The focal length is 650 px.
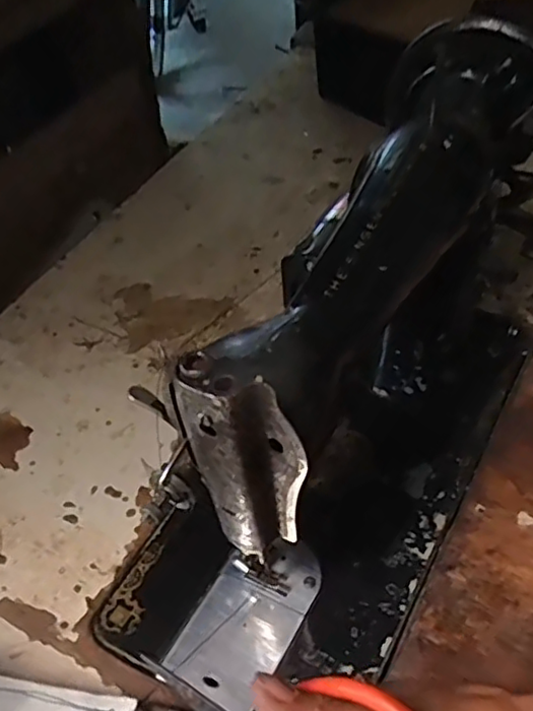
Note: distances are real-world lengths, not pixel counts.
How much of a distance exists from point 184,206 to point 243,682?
1.531 ft

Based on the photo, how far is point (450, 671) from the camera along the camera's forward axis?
0.35 metres

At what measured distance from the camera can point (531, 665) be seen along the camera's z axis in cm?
34.4

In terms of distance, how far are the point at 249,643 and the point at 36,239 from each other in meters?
0.56

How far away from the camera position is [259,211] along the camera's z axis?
26.36 inches

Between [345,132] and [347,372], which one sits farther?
[345,132]

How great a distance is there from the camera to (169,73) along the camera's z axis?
8.904ft

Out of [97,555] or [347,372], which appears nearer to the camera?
[97,555]

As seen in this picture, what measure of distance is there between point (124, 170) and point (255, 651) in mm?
663

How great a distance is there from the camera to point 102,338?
56.9 centimetres

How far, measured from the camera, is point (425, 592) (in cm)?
38.5

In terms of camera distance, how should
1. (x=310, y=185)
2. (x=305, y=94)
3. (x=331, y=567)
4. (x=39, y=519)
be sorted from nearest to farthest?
(x=331, y=567), (x=39, y=519), (x=310, y=185), (x=305, y=94)

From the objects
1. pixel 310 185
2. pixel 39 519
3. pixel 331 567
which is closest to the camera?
pixel 331 567

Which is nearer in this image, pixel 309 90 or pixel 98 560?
pixel 98 560

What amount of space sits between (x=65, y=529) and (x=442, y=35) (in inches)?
16.25

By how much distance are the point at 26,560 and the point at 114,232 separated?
1.128 ft

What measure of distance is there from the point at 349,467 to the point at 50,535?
8.36 inches

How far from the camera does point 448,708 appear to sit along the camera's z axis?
0.24 meters

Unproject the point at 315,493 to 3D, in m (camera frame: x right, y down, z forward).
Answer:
(0.035, 0.098, 0.447)

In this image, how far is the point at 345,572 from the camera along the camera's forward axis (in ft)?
1.31

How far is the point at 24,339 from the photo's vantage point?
1.890 feet

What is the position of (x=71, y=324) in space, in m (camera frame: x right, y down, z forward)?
(-0.166, -0.023, 0.585)

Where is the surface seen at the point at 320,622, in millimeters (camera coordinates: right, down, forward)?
(33, 165, 379)
